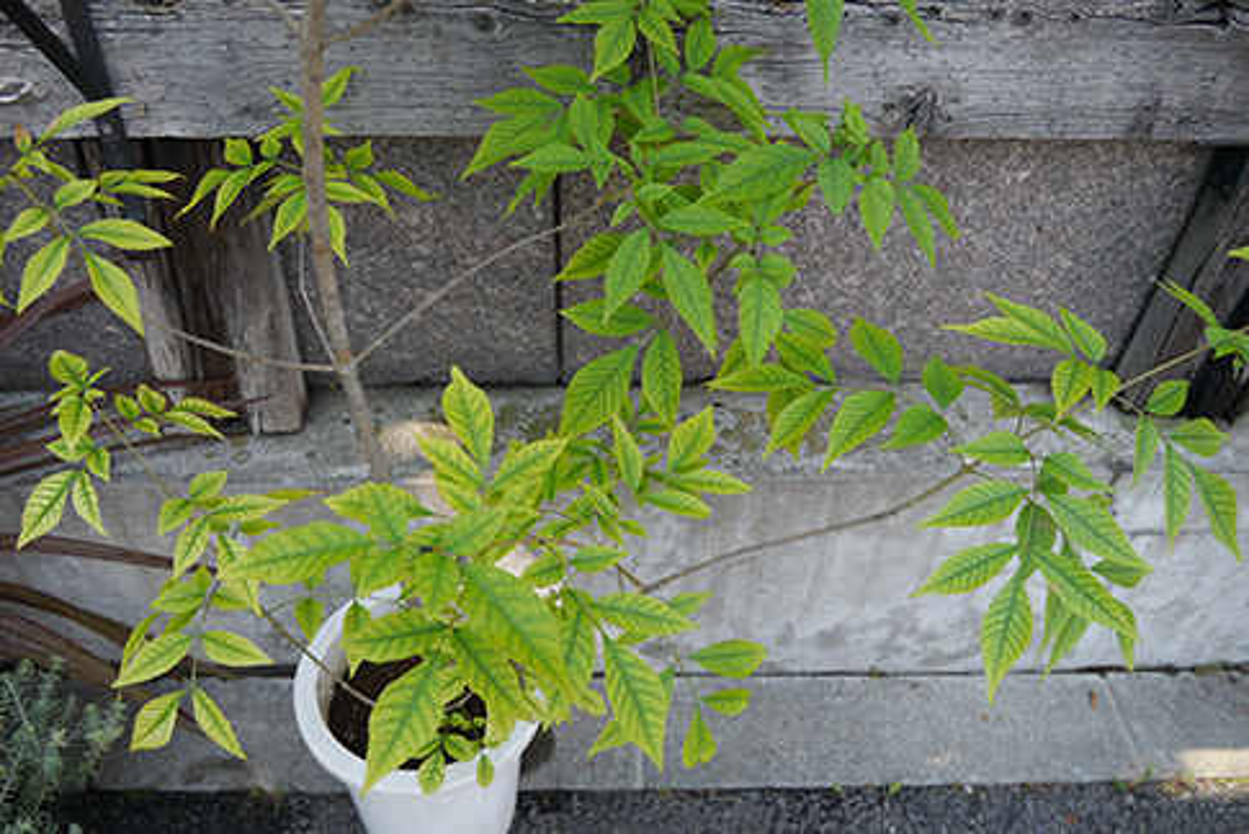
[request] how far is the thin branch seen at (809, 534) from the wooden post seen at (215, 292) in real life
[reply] 75.5cm.
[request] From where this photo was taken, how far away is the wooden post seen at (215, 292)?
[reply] 124.5cm.
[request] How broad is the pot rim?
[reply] 22.9cm.
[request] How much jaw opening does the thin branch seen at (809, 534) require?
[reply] 0.6cm.
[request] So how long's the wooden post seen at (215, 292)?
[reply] 38.1cm.
